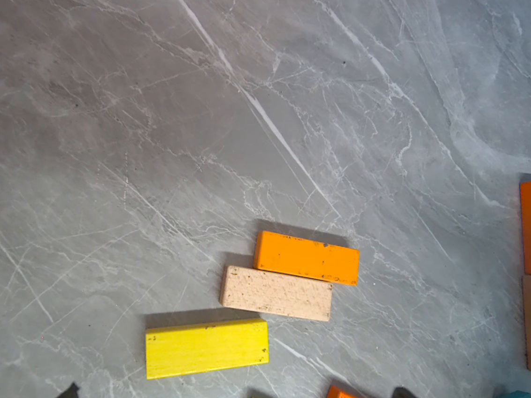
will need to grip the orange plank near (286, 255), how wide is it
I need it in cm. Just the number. 2.7
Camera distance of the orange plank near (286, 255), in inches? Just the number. 9.7
